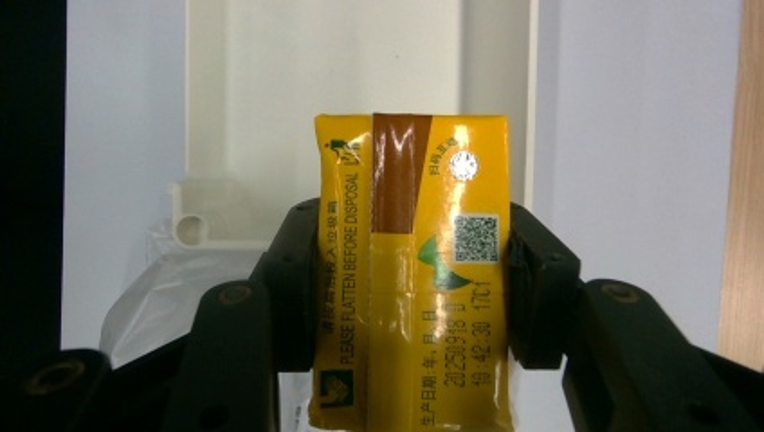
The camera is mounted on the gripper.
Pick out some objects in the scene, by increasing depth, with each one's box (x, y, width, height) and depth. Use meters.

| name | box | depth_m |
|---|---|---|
| clear plastic bag | [99, 221, 164, 146] | 0.216 |
| white plastic tray | [171, 0, 359, 248] | 0.281 |

